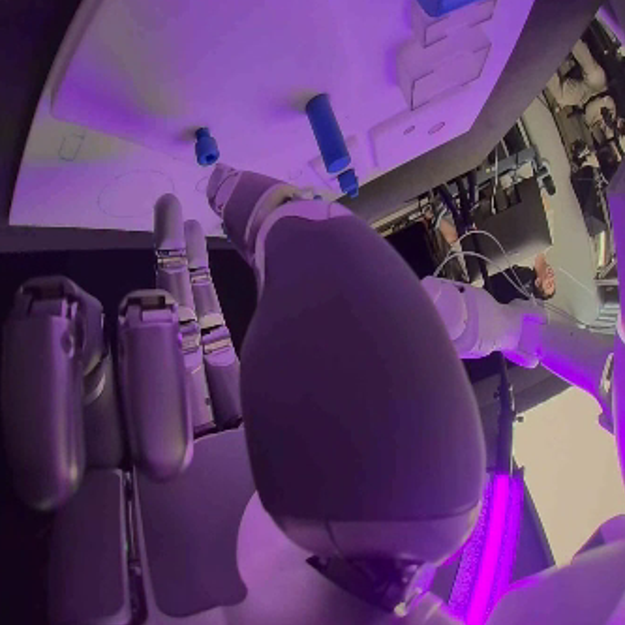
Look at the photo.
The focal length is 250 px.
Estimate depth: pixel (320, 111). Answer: 0.135m.
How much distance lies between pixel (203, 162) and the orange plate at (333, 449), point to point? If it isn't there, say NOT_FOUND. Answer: NOT_FOUND
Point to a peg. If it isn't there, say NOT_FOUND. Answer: (207, 145)
